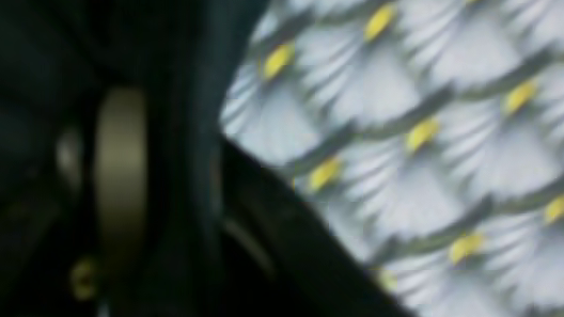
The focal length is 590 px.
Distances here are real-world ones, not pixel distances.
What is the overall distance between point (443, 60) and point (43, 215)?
10.8cm

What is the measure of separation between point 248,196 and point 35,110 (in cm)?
6.2

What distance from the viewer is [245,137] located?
13.7cm

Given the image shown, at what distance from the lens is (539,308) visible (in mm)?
160

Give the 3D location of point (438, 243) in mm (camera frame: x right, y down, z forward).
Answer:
(37, 21, 154)

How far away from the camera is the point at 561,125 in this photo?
161 millimetres

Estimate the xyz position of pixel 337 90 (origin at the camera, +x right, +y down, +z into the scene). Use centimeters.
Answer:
(1.2, -1.6, 14.5)

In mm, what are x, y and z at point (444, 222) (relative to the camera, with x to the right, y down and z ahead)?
(38, 16, 154)

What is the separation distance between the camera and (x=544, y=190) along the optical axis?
16.0 centimetres

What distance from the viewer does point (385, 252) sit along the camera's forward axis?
149mm

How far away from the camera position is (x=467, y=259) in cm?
15.6

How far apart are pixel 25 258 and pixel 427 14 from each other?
0.380 feet

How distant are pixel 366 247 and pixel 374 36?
50 mm

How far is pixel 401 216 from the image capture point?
15.1 cm

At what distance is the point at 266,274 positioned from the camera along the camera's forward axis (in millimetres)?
75

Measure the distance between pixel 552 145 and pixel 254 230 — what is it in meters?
0.107

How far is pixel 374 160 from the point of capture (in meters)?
0.148
